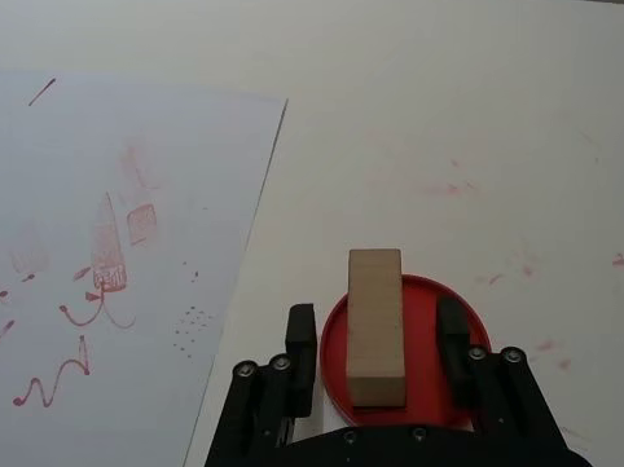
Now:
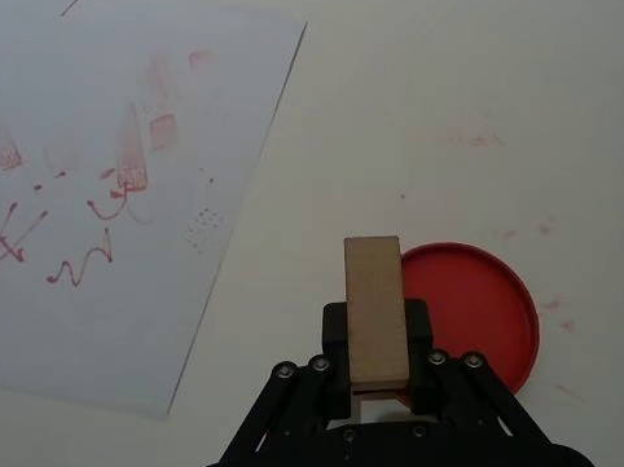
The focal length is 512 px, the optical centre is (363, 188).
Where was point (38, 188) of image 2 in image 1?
[3, 294]
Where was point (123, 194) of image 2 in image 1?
[100, 296]
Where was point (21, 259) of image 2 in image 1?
out of view
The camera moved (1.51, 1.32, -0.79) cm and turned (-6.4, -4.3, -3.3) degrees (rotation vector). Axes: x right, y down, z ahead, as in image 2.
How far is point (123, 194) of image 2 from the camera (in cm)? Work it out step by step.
In image 1: (100, 296)
Lens distortion: small
With the camera's turn undone = (100, 296) rotated by (6.4, 4.3, 3.3) degrees = (147, 221)
Shift in y = 221 - 194 = 27 px
Pixels from centre = 221 - 188 = 33 px
Depth = (focal length * move down - pixels from centre * move ahead) / shift = (512 * 1.32 - 33 * (-0.79)) / 27 = (675.84 - (-26.07)) / 27 = 701.91 / 27 = 26.0 cm
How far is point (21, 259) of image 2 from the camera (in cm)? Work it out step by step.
In image 1: out of view, so can't triangulate
Estimated depth ≈ 24.3 cm
